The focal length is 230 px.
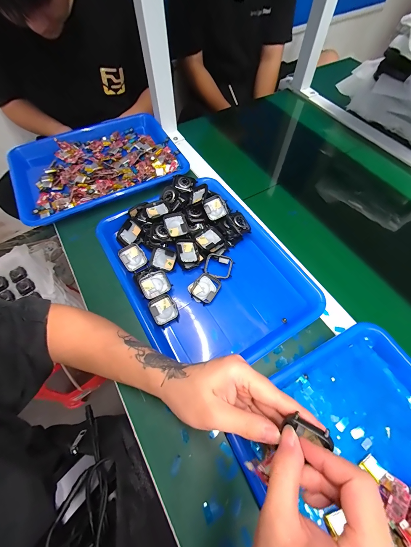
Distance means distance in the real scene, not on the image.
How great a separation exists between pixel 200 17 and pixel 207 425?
1.370 meters

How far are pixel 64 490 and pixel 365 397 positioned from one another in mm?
417

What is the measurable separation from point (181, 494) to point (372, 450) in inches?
8.96

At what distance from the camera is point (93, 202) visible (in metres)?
0.430

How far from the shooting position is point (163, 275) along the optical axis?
36.9 centimetres

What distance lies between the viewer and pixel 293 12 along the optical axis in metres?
0.814

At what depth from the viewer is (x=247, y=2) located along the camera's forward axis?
2.438 ft

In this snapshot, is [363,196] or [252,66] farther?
[252,66]

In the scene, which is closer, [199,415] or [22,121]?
[199,415]

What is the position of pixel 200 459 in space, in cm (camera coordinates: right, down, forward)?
(-0.7, 22.3, 27.7)

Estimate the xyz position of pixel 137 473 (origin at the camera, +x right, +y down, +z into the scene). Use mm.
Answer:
(-107, 315, 365)

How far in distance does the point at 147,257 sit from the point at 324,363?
12.22 inches

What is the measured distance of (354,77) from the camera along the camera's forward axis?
558 mm

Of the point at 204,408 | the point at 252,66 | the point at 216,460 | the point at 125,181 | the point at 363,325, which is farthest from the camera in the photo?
the point at 252,66

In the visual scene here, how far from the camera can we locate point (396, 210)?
0.627 meters

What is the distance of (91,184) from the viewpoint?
46.6 centimetres

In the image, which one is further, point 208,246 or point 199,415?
point 208,246

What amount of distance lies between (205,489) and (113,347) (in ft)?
0.636

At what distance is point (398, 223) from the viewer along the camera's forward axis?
2.036 feet

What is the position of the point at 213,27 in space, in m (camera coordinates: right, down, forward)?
(0.032, -1.052, 0.992)

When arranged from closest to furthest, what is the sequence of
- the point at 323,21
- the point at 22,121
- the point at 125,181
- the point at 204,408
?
1. the point at 204,408
2. the point at 125,181
3. the point at 323,21
4. the point at 22,121

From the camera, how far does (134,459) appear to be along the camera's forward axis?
37.6cm

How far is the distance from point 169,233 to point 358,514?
0.360 meters
